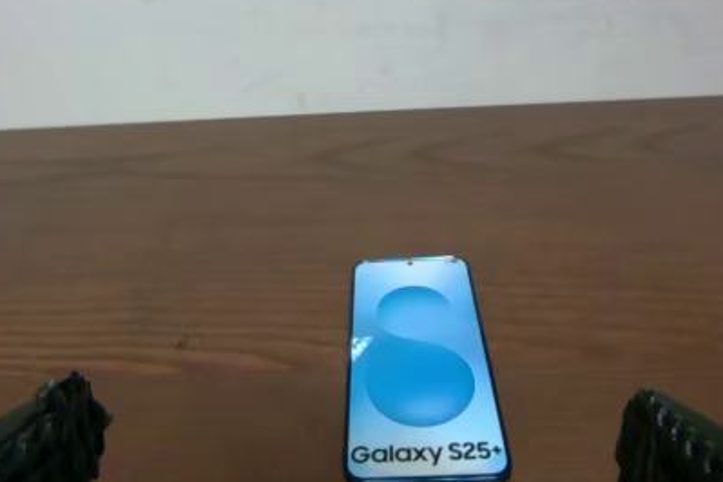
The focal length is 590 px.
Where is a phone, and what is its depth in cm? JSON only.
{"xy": [424, 423], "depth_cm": 27.9}
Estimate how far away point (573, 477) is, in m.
0.26
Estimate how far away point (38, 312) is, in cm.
37.4
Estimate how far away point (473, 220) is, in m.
0.44
